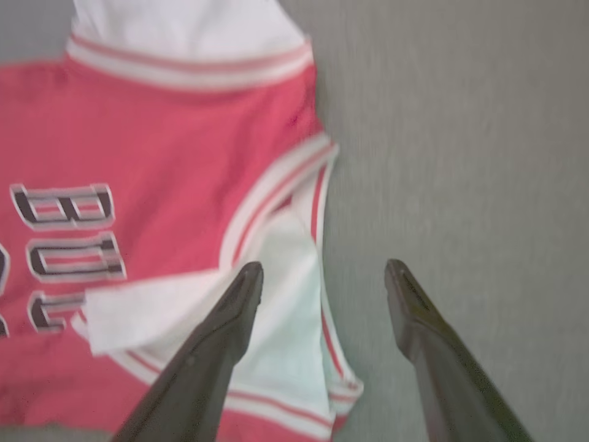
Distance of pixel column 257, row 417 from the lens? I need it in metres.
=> The camera is 0.171 m from pixel column 257, row 417.
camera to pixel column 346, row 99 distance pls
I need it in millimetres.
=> Close to 206 mm.
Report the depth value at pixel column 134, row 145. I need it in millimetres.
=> 207 mm.
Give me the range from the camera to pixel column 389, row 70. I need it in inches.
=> It's roughly 8.3 in from the lens.
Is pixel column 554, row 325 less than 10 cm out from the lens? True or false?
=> False.
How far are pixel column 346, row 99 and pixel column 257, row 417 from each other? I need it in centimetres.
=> Roughly 20.8 cm.
